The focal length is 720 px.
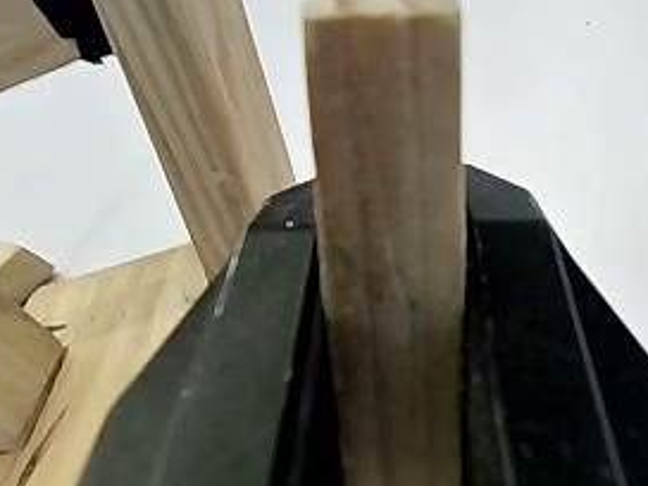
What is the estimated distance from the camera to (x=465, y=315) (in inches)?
2.70

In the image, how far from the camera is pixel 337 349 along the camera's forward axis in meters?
0.070

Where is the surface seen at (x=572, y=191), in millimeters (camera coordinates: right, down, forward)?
(83, -17, 234)

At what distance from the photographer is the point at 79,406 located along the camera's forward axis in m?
0.274

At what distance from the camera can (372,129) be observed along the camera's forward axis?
0.200 ft

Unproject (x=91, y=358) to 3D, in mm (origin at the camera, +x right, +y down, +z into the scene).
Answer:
(-86, 42, 288)

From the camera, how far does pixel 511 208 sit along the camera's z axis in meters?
0.077

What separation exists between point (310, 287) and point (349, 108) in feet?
0.064

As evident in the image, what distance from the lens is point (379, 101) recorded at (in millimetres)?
60

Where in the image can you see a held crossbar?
(382,91)

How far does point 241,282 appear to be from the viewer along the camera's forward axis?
73 mm

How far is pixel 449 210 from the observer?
0.208 feet
